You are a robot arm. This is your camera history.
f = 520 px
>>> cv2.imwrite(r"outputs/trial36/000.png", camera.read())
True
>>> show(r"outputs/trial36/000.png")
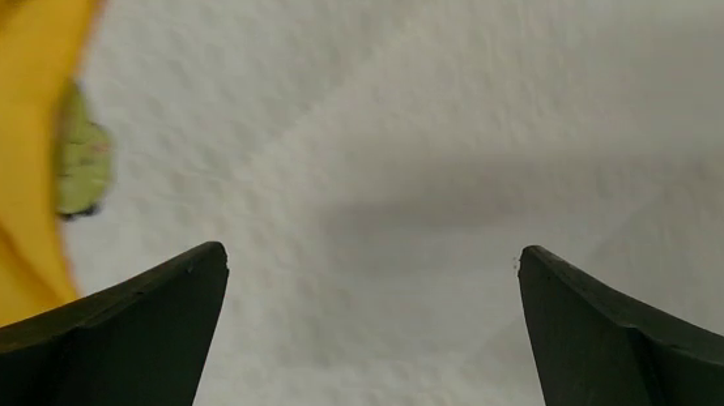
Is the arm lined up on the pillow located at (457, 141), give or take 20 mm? nope
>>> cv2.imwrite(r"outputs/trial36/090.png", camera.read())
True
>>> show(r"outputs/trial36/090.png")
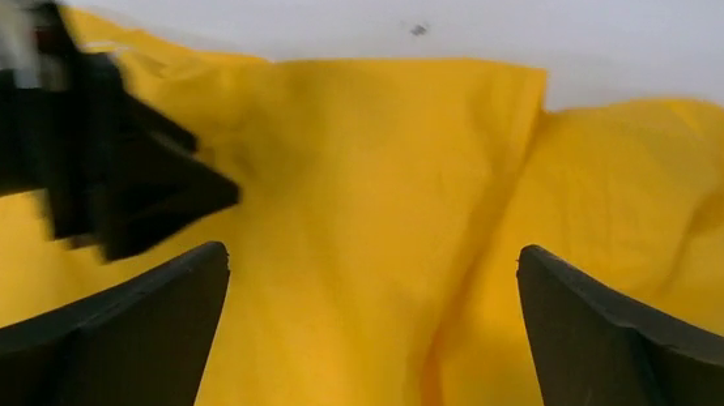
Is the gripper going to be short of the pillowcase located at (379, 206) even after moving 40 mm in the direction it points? yep
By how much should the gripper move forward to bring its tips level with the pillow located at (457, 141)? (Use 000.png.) 60 mm
